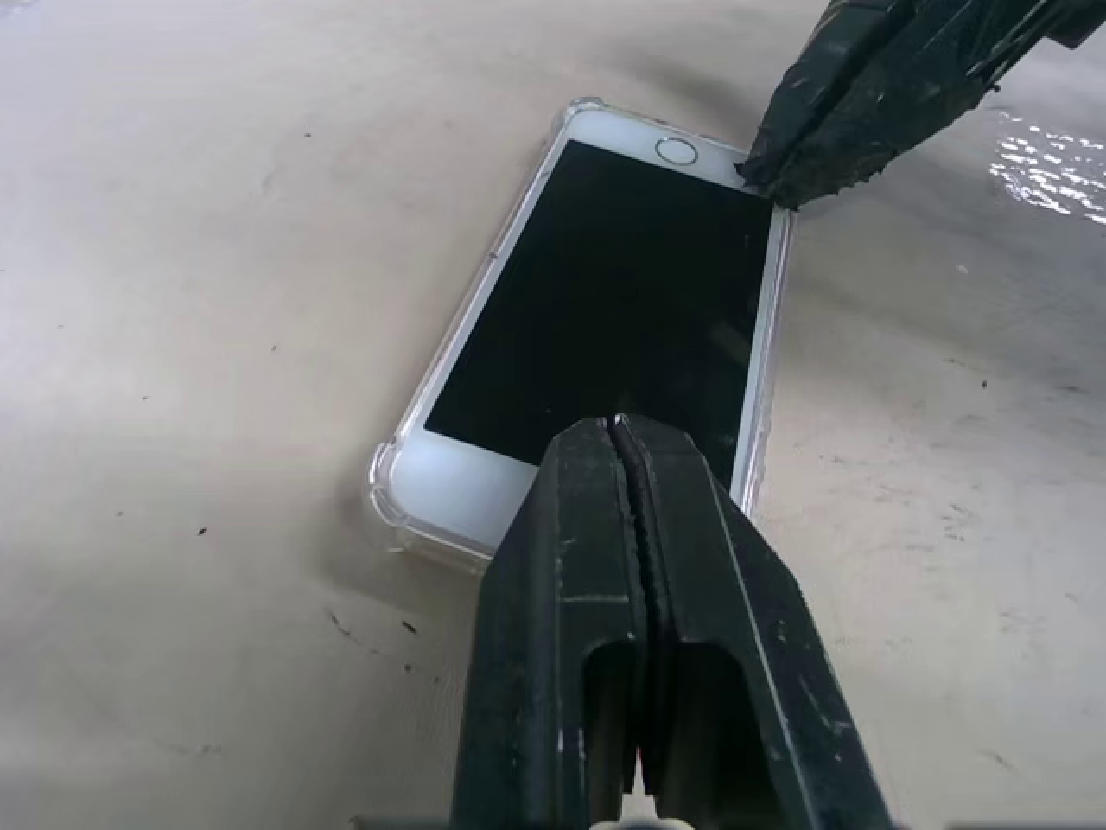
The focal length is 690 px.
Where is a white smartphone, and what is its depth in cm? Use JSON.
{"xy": [624, 294], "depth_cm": 13.3}
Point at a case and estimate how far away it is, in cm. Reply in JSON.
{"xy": [398, 531], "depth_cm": 10.4}
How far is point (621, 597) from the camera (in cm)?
6.0
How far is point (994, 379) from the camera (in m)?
0.138
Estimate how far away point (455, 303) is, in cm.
13.0
